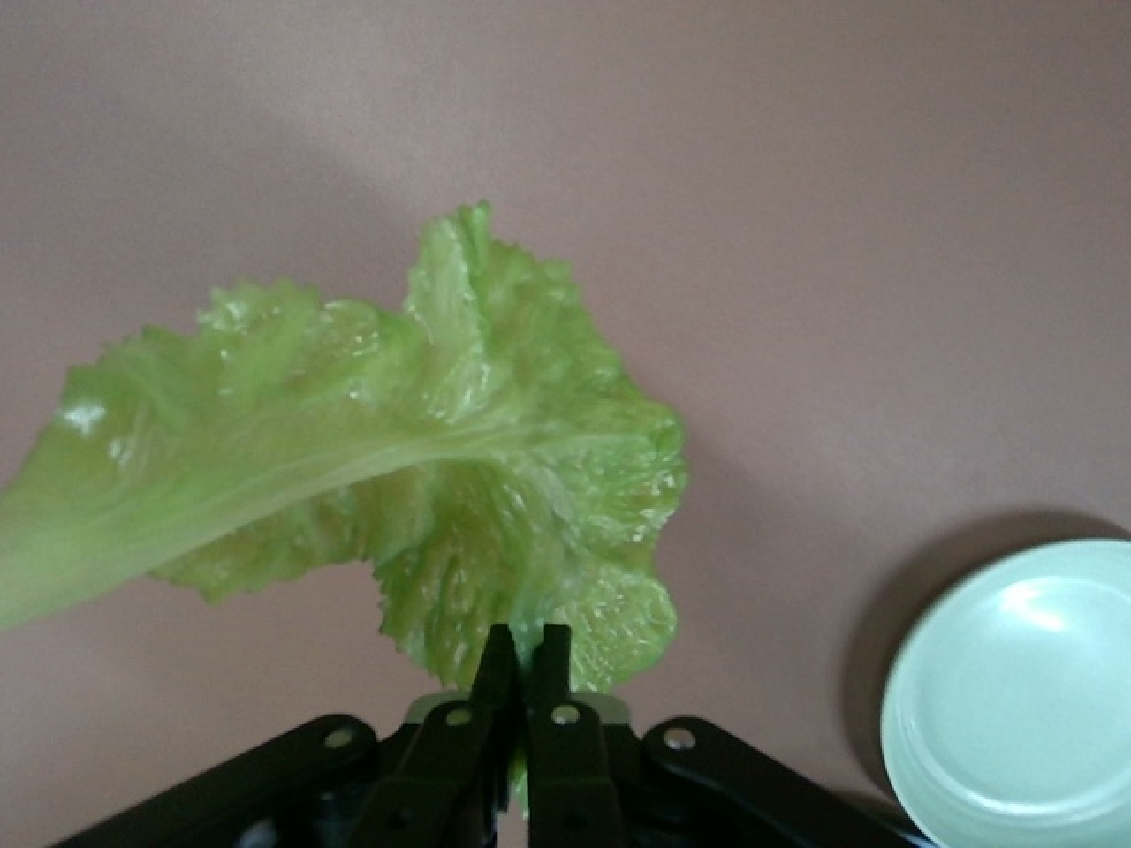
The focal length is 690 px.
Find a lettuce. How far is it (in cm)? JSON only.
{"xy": [444, 477], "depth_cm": 15.7}
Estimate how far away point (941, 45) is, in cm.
32.3
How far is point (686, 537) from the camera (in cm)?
37.0
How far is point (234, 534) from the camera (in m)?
0.15
